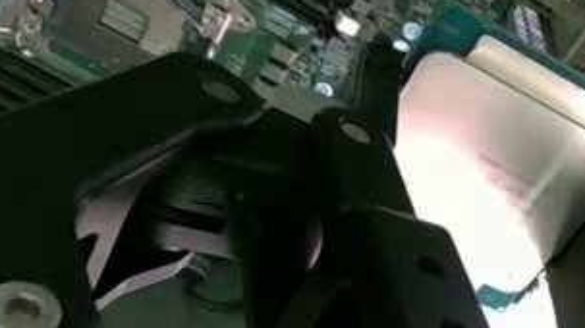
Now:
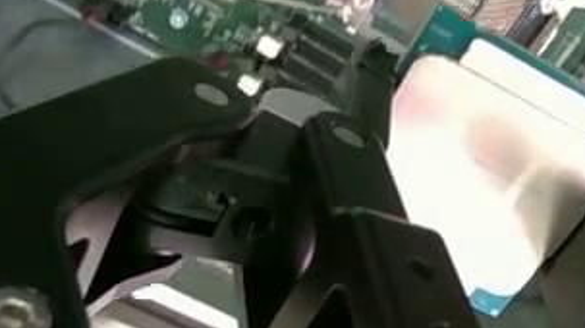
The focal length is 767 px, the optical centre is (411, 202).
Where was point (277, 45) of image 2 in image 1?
out of view
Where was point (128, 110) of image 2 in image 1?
on the gripper
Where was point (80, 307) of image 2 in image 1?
on the gripper
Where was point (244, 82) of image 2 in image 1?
out of view
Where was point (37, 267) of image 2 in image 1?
on the gripper
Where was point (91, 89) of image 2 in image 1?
on the gripper
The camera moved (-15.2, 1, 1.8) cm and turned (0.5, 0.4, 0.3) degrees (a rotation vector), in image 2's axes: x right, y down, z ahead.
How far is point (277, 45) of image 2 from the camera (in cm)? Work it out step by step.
Match in image 1: out of view, so can't triangulate
Estimated depth ≈ 32.0 cm
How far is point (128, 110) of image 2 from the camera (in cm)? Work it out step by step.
Match in image 1: it moves with the camera, so can't triangulate
Estimated depth ≈ 9.7 cm
